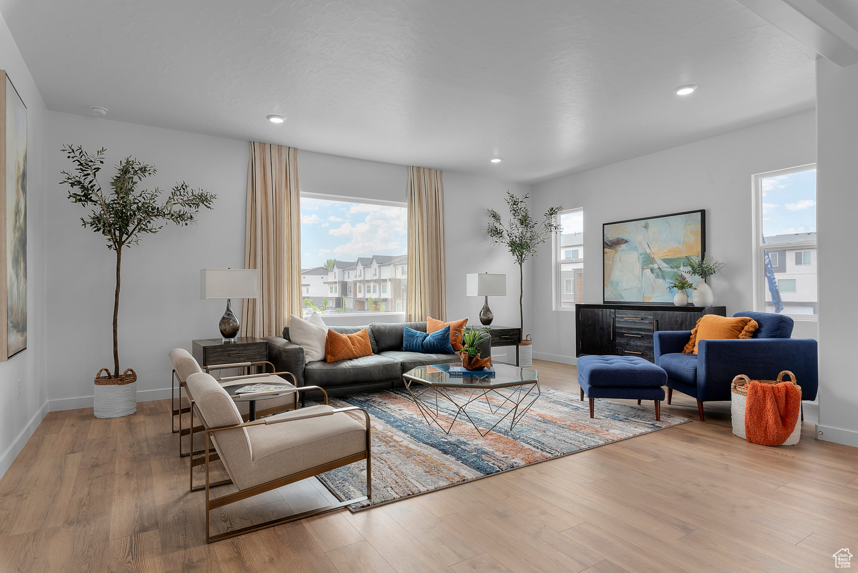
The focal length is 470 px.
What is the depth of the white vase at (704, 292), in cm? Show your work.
Opposite edges: (702, 278), (702, 306)
Physical size ≈ 31.4 cm
Size in pixels = 306 - 278 = 28 px
Depth = focal length · physical size / size in pixels = 470 · 31.4 / 28 = 527.1 cm
